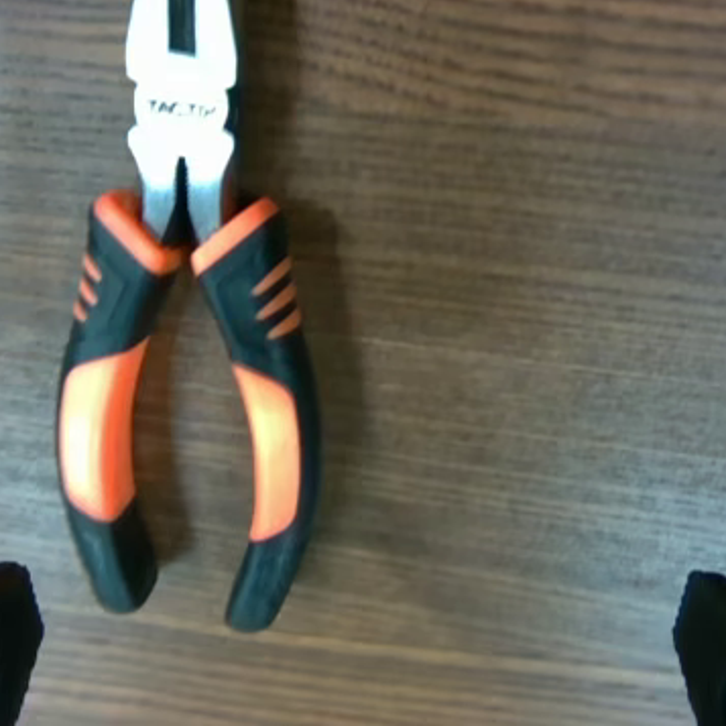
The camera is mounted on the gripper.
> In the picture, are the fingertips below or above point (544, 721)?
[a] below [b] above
[b] above
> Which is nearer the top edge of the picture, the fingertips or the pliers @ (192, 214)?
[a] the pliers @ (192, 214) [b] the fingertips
[a] the pliers @ (192, 214)
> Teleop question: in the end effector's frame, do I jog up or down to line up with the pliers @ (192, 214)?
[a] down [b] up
[b] up
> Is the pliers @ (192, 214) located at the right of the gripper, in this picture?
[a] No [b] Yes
[a] No
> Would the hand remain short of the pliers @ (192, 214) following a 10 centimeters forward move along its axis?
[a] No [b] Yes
[a] No
